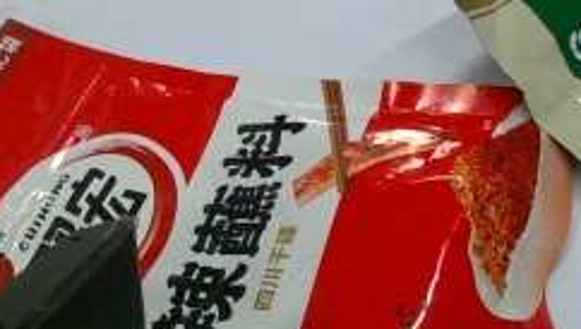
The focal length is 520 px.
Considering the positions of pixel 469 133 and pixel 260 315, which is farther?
pixel 469 133

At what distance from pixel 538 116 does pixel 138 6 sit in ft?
0.62

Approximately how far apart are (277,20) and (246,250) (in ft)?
0.40

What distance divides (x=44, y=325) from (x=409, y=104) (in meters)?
0.14

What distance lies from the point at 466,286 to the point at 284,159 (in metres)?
0.07

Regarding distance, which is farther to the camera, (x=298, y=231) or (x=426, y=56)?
(x=426, y=56)

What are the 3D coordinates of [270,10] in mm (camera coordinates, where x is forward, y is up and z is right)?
(238, 68, -9)

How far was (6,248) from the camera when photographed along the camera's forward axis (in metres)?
0.17

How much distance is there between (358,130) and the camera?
0.550 feet

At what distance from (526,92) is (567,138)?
18 millimetres

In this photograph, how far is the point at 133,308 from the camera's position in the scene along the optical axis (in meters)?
0.09

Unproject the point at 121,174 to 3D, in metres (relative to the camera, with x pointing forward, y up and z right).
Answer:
(0.185, -0.004, -0.059)

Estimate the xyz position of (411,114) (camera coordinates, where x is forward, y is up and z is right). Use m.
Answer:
(0.169, 0.016, 0.039)

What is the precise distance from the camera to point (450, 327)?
0.12 meters

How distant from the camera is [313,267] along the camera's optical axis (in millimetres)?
138

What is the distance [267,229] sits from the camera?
15.2 cm

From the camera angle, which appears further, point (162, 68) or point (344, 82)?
point (162, 68)

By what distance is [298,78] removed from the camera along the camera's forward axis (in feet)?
0.69

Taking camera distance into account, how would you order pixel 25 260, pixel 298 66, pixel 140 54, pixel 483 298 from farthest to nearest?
pixel 140 54, pixel 298 66, pixel 25 260, pixel 483 298

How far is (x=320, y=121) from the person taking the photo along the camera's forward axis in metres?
0.18

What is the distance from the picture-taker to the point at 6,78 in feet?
0.69

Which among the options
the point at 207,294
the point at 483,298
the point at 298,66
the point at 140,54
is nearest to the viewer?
the point at 483,298

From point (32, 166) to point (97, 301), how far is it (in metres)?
0.13
